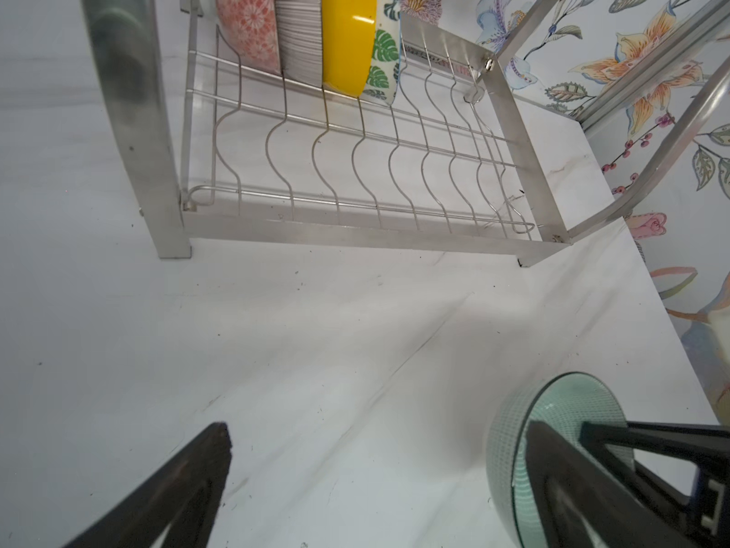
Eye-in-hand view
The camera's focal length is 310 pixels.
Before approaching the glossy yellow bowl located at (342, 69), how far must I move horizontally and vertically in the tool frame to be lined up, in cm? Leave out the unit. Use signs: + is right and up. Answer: -3.2, +11.2
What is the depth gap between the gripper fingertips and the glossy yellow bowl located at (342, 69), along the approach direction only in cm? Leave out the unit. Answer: 25.2
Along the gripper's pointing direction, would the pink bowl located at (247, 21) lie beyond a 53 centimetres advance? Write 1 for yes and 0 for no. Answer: 0
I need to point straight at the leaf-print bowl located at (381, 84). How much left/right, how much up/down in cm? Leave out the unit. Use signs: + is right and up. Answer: +0.2, +10.1
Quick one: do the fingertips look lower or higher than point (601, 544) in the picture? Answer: higher
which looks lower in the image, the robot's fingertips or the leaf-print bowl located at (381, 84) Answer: the robot's fingertips
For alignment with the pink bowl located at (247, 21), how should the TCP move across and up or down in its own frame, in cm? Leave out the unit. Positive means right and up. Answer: -9.7, +13.7
